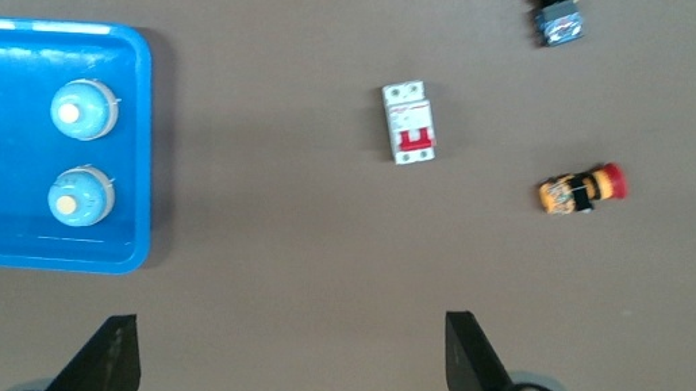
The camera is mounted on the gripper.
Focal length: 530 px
How much should the hand move up or down, in its own frame, to line up with the bells seen at (81, 110) (cm)? -> up: 3.9 cm
Looking at the image, how far left or right of the fingertips is the bells seen at (81, 110) (cm)? -> left: 23.2 cm
